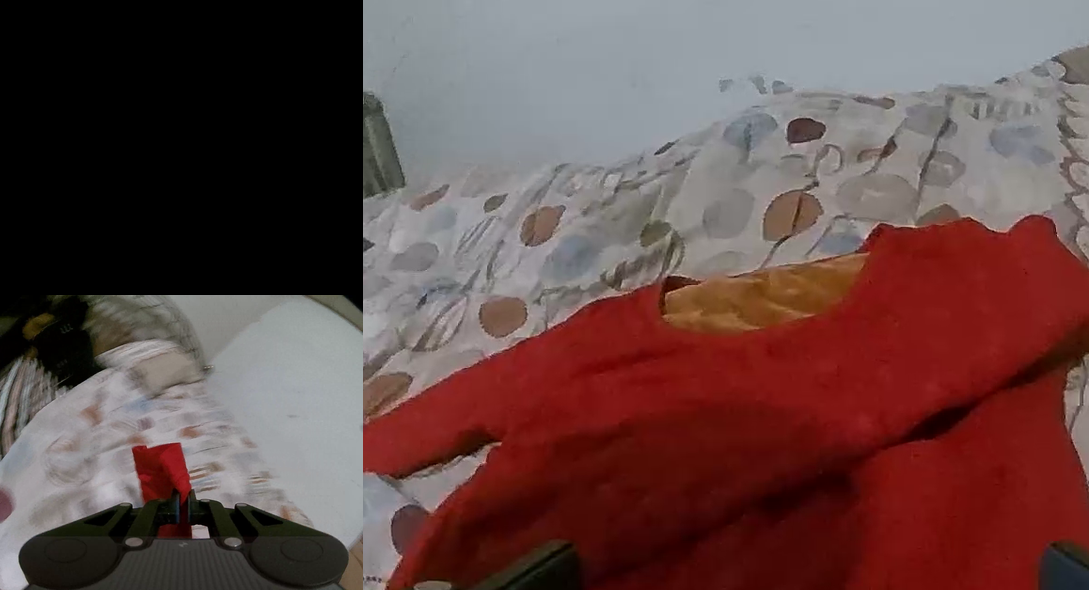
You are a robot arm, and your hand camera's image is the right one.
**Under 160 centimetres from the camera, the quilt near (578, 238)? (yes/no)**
yes

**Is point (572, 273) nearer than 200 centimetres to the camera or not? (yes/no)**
yes

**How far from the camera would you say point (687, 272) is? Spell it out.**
sixty-four centimetres

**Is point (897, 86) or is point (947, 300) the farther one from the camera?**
point (897, 86)

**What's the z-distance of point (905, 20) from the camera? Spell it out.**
one hundred thirty-nine centimetres

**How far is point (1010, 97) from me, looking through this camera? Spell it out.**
seventy-six centimetres

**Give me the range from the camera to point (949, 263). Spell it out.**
forty-six centimetres

